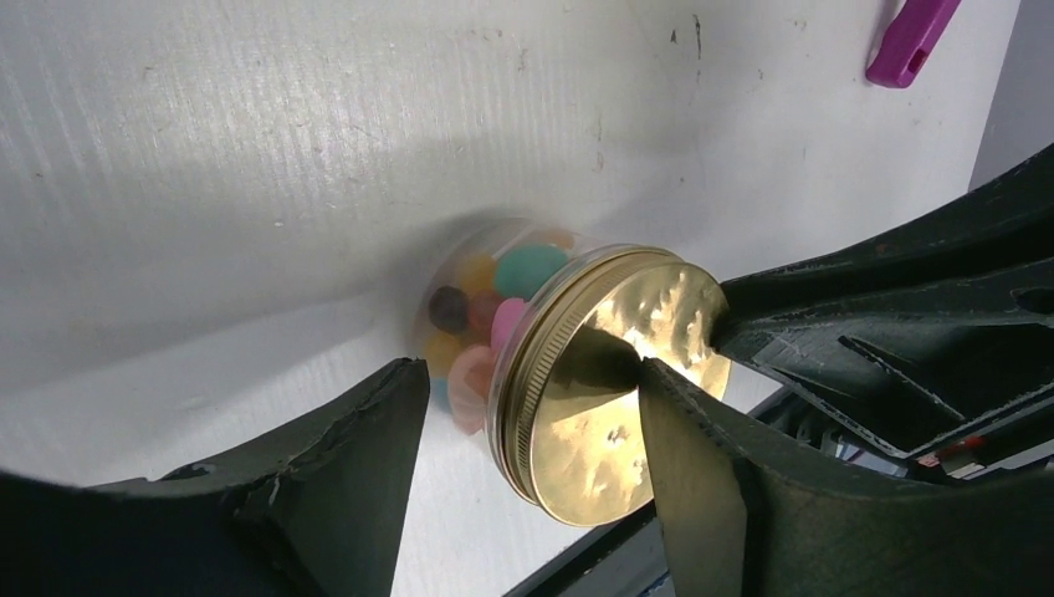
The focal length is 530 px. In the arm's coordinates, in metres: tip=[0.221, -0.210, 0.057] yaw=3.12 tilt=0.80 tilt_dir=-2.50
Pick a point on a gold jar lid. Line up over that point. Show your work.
Gold jar lid: at (638, 307)
Where the gripper would land: (536, 372)
Error right in the picture ≈ 0.017 m
Error up in the picture ≈ 0.021 m
Picture right, in the arm's axes = (cos(yaw), sin(yaw)) = (cos(3.12), sin(3.12)) = (-1.000, 0.022)
Picture up, in the arm's axes = (-sin(yaw), cos(yaw)) = (-0.022, -1.000)
Move = error right × picture right + error up × picture up = 0.017 × (-1.000, 0.022) + 0.021 × (-0.022, -1.000) = (-0.017, -0.021) m
New position = tip + move = (0.221, -0.210) + (-0.017, -0.021) = (0.204, -0.231) m
Distance to move = √((-0.017)² + (-0.021)²) = 0.027 m
Lined up before the move (within 0.02 m)? 0.027 ≥ 0.02, so no
